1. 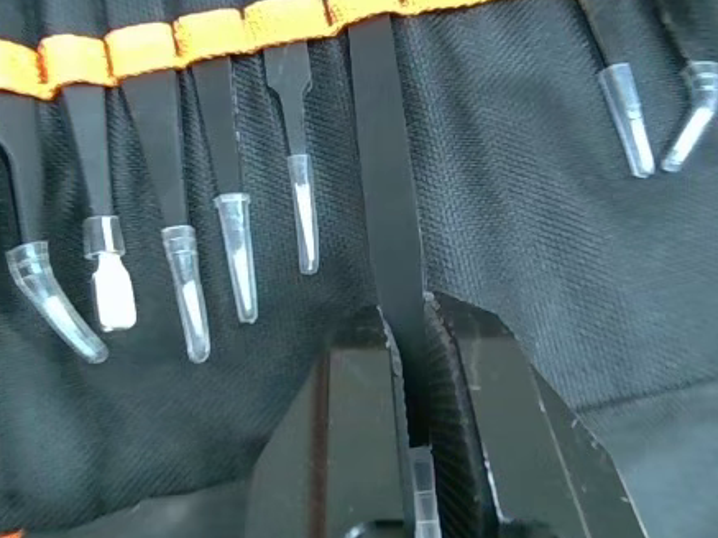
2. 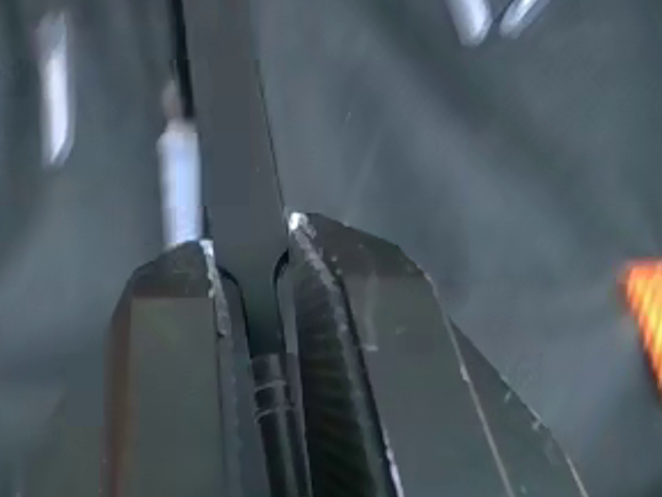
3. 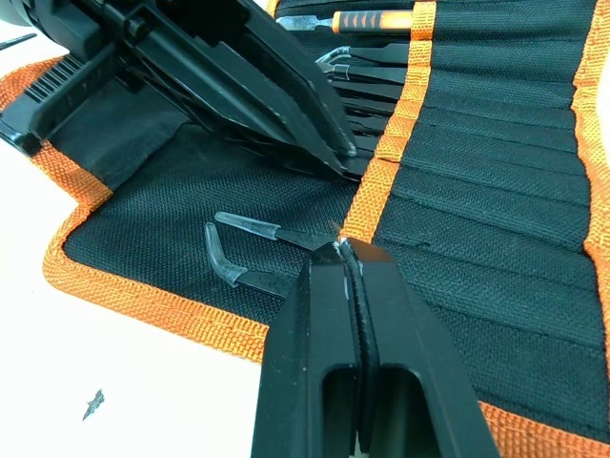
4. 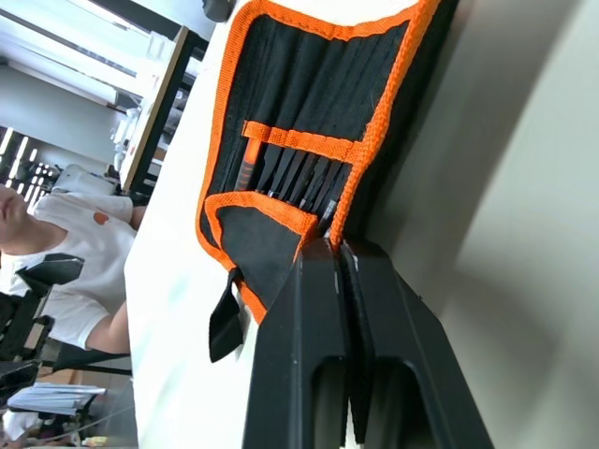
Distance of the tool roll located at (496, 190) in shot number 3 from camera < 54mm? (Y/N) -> N
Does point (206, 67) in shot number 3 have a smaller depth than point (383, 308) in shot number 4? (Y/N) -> N
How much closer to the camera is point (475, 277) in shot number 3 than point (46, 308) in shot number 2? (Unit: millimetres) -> 24mm
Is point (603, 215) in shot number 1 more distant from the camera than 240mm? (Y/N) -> N
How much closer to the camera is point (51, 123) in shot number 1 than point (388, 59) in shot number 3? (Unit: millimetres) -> 52mm
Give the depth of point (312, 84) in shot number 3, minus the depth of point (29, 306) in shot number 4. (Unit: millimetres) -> -155mm
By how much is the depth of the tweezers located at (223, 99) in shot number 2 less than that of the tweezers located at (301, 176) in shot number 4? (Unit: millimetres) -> 31mm
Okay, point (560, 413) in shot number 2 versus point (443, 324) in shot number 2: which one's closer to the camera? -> Point (443, 324) in shot number 2
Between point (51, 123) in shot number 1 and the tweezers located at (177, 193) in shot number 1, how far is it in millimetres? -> 28mm
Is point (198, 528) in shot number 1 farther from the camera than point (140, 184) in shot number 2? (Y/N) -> N
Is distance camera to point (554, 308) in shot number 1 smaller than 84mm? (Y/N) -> N
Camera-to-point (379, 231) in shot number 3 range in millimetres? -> 111mm
